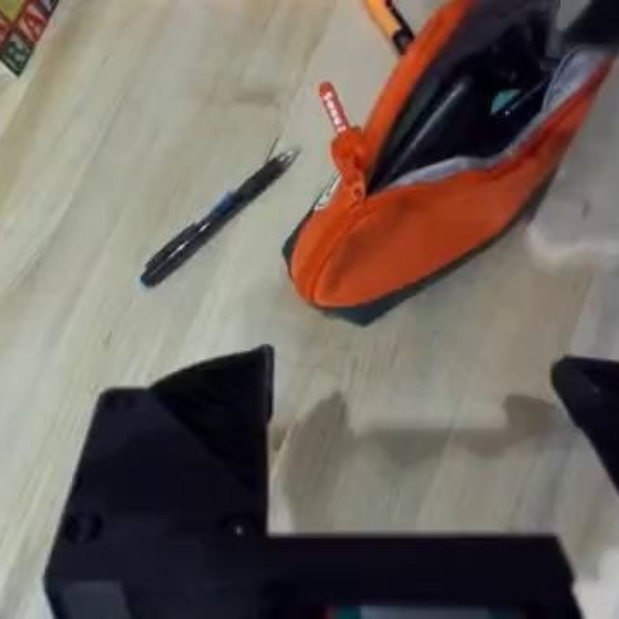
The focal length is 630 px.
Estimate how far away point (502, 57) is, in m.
0.357
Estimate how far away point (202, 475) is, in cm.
12.2
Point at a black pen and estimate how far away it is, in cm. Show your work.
Location: (181, 248)
Opposite edges: (141, 282), (292, 149)
Span in the image = √((292 − 141)² + (282 − 149)²) = 201 px
Physical span ≈ 14.1 cm
Depth = focal length × physical span / span in the image = 630 × 14.1 / 201 = 44.2 cm
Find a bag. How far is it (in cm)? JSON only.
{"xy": [453, 157], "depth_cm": 32.8}
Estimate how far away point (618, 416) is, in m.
0.138
